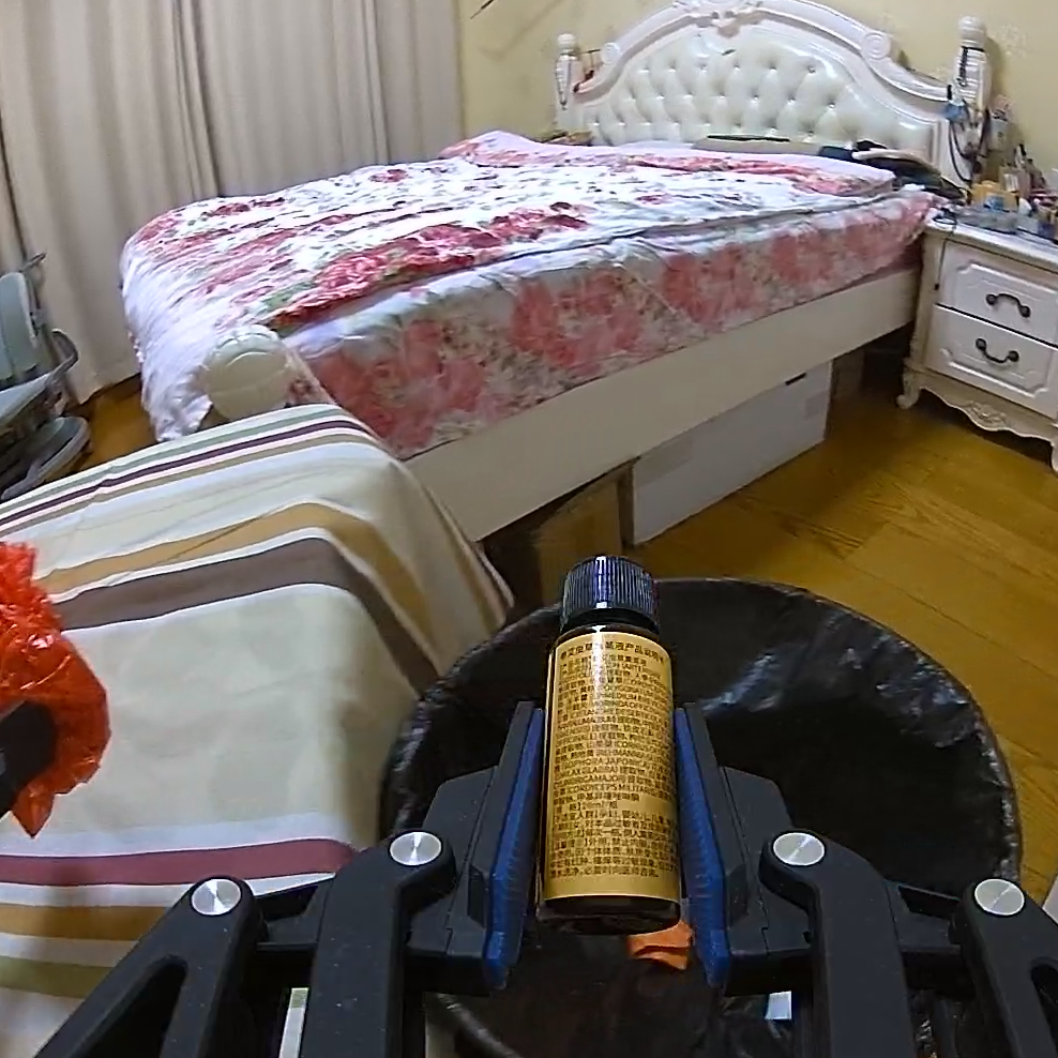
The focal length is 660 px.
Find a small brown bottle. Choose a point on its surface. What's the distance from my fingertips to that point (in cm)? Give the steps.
Where the fingertips would meet: at (616, 743), depth ≈ 12.9 cm
Small brown bottle: at (606, 868), depth ≈ 9.1 cm
Forward = object depth − fingertip depth = 9.1 − 12.9 = -3.8 cm
Right of the fingertips ≈ -0.2 cm
Down from the fingertips ≈ 0.9 cm
Distance = √(forward² + right² + down²) = √((-3.8)² + (-0.2)² + 0.9²) = 3.9 cm
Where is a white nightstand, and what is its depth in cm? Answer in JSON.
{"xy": [1011, 332], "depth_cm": 137.0}
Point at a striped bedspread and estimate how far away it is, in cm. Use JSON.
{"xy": [261, 588], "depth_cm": 25.9}
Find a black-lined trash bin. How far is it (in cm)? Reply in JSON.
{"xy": [879, 752], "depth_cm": 30.8}
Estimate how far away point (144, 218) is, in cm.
193.2
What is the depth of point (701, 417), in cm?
116.2
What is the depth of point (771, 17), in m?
1.641
